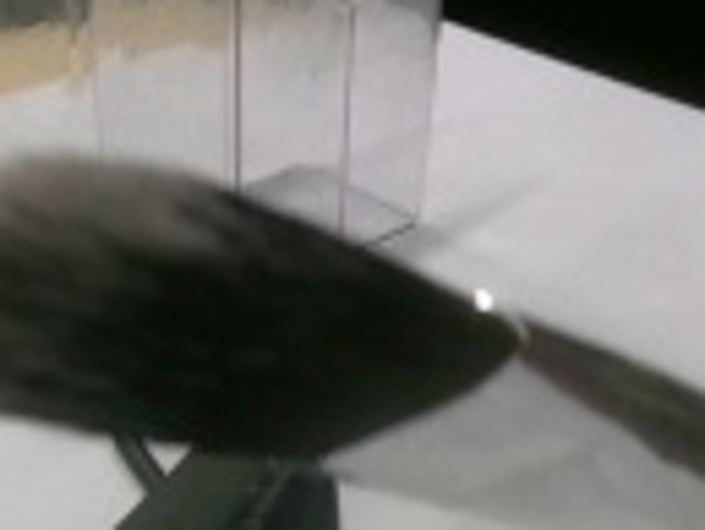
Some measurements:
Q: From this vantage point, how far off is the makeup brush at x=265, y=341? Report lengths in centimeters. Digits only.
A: 5.1
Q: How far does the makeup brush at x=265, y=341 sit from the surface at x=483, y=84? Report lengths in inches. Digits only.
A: 19.1
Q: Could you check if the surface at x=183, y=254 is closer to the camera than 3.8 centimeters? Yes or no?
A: No.
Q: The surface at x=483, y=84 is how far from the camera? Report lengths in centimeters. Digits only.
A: 52.6
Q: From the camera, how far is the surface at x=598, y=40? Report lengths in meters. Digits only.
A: 0.923
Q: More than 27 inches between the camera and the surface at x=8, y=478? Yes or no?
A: No.
